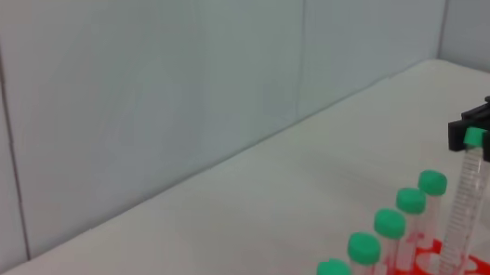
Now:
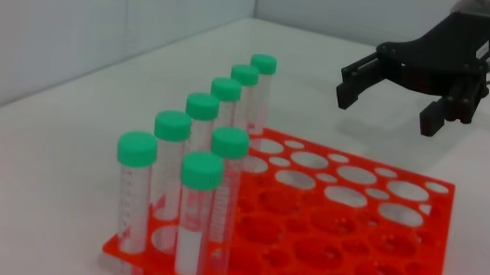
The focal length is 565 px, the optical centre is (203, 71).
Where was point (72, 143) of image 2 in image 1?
[249, 225]
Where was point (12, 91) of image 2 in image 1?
[198, 165]
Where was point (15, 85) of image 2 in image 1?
[200, 159]
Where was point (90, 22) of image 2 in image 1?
[266, 96]
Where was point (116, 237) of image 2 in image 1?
out of view
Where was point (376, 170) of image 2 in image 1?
out of view
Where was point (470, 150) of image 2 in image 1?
out of view
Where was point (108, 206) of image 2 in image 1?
out of view
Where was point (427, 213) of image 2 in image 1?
out of view
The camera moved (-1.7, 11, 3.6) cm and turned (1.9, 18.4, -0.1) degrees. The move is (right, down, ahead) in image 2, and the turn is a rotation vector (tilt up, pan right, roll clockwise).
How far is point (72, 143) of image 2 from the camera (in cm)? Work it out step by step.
Match in image 1: (249, 225)
Lens distortion: small
Without the rotation = (249, 225) rotated by (-1.9, -18.4, 0.1) degrees = (64, 250)
Disparity in y = 250 - 143 = 107 px
Pixels from centre = 250 - 71 = 179 px
Depth = (focal length · move down - pixels from centre · move ahead) / disparity = (565 · 11 - 179 · 3.6) / 107 = (6215 - 644.4) / 107 = 5570.6 / 107 = 52.1 cm
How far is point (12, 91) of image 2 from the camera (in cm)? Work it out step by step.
Match in image 1: (198, 165)
Lens distortion: small
Without the rotation = (198, 165) rotated by (-1.9, -18.4, 0.1) degrees = (9, 190)
Disparity in y = 190 - 91 = 99 px
Pixels from centre = 190 - 71 = 119 px
Depth = (focal length · move down - pixels from centre · move ahead) / disparity = (565 · 11 - 119 · 3.6) / 99 = (6215 - 428.4) / 99 = 5786.6 / 99 = 58.5 cm
